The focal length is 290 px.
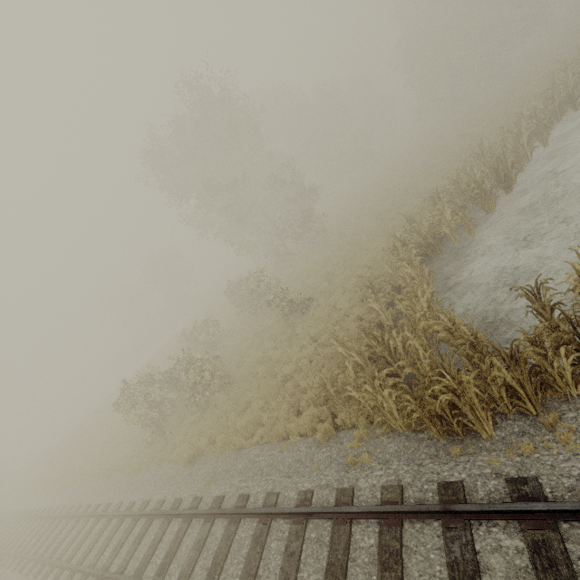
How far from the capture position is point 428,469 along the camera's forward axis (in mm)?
5320

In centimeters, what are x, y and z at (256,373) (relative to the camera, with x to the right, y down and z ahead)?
(-166, 410, 1419)

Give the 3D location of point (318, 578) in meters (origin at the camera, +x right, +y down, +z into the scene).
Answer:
(0.49, 4.99, 5.02)

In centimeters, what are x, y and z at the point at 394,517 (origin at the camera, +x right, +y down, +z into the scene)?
(179, 389, 495)

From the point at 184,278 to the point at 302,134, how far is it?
3325 centimetres

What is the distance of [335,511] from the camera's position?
217 inches

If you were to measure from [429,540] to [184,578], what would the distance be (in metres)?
5.78

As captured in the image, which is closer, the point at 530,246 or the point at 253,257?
the point at 530,246

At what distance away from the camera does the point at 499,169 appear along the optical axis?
496 inches

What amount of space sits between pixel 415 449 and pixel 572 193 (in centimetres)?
1114

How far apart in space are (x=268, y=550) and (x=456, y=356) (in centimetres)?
640

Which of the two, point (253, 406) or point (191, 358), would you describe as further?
point (191, 358)

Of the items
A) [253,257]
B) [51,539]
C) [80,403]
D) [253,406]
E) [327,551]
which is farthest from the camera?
[80,403]

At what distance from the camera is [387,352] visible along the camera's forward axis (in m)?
7.82

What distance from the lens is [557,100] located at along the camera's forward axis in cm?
1530

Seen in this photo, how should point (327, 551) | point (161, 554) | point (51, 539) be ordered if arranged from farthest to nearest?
point (51, 539) > point (161, 554) > point (327, 551)

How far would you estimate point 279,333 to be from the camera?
52.6 ft

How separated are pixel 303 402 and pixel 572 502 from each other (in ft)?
21.6

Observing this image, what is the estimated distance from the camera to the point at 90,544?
33.8ft

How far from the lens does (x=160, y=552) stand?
7.89 meters

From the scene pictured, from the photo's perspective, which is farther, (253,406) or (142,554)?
(253,406)
